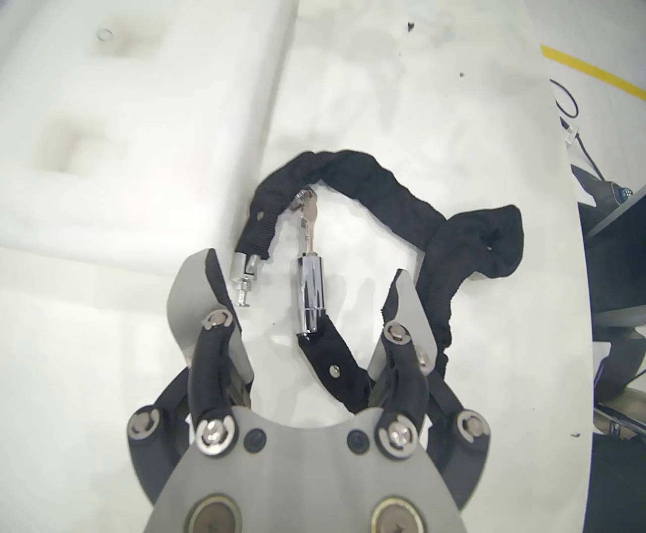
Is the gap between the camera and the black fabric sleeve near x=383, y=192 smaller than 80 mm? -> No
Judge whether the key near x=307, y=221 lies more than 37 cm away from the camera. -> No
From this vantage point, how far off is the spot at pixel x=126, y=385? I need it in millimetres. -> About 146 mm
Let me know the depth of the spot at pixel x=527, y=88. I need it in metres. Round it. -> About 0.24 m
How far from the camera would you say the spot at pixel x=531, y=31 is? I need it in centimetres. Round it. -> About 27 cm
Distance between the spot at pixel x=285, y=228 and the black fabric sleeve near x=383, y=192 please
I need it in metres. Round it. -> About 0.08 m
